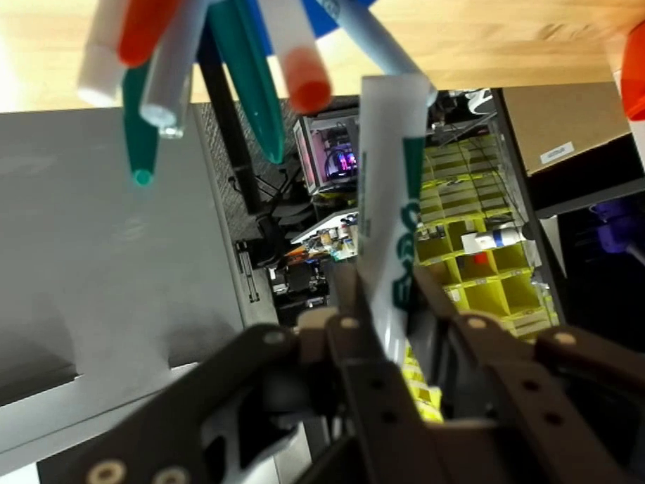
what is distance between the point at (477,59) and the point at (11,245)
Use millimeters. The distance is about 1006 millimeters.
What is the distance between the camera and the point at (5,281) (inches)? 41.0 inches or so.
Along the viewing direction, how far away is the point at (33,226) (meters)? 1.121 meters from the camera.
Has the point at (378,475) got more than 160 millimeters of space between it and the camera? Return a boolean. false
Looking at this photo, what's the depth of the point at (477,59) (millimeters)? It's about 499 millimeters away.
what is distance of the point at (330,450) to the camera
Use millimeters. The camera is 89 millimeters from the point at (330,450).
